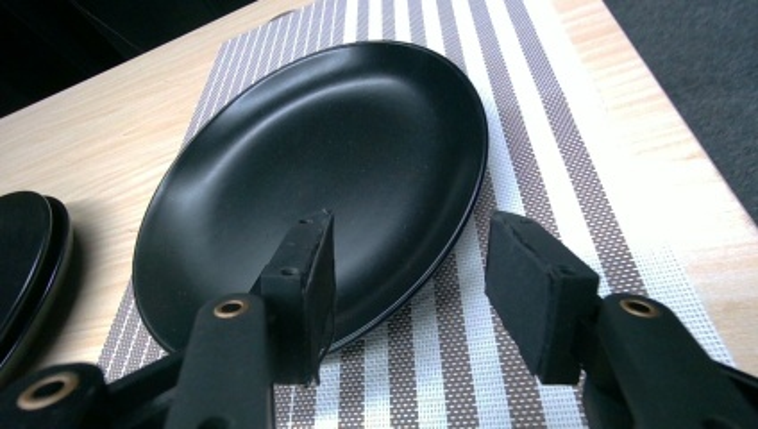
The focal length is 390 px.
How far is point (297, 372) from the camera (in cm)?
7.3
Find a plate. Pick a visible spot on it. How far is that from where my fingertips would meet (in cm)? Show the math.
Where the fingertips would meet: at (409, 236), depth ≈ 11.2 cm
Plate: at (351, 138), depth ≈ 24.3 cm
Forward = object depth - fingertip depth = 24.3 - 11.2 = 13.1 cm
Right of the fingertips ≈ -2.6 cm
Down from the fingertips ≈ -5.4 cm
Total distance = √(forward² + right² + down²) = √(13.1² + (-2.6)² + (-5.4)²) = 14.4 cm
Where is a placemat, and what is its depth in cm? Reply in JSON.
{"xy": [433, 372], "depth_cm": 15.5}
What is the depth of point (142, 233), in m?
0.23
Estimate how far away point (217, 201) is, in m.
0.26
